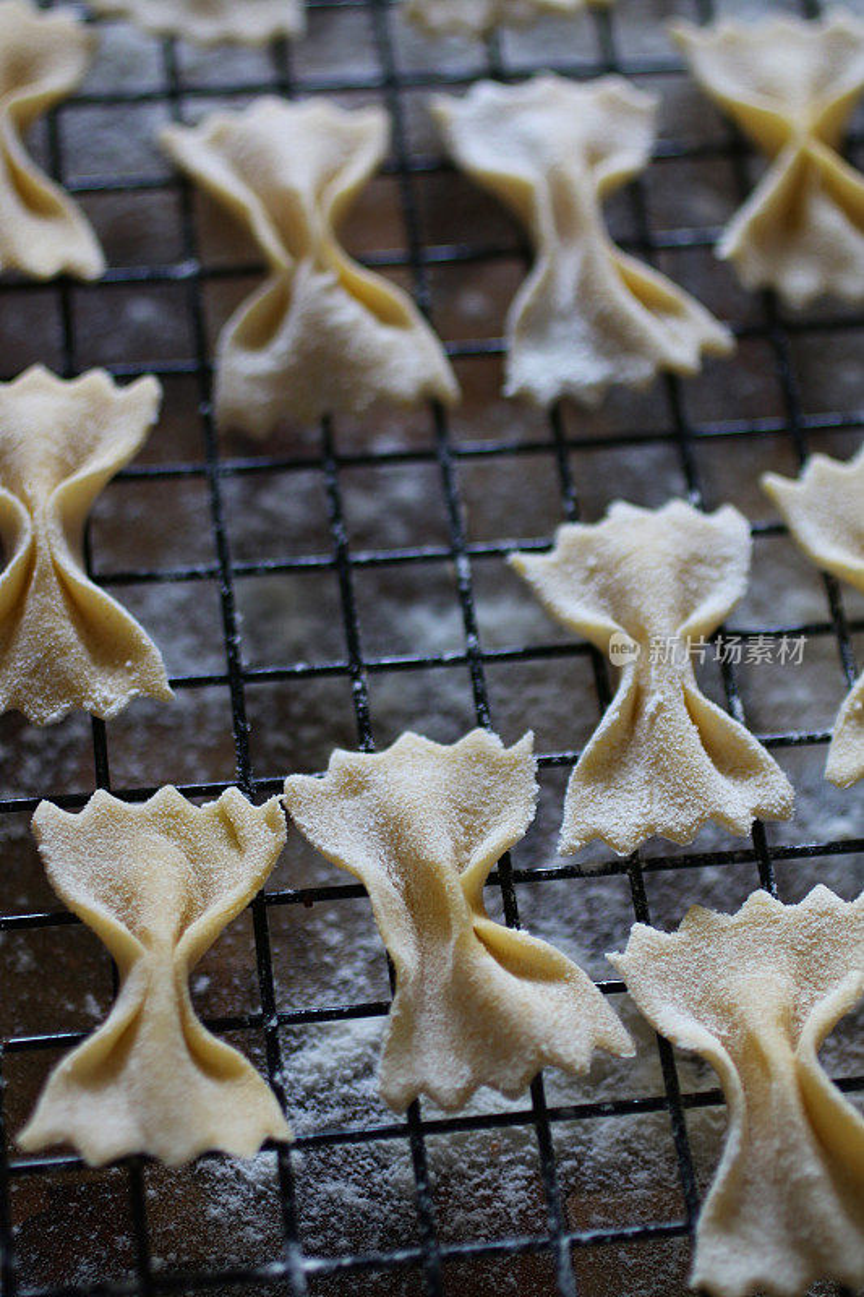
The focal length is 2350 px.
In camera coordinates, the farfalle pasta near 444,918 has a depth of 28.7 cm.
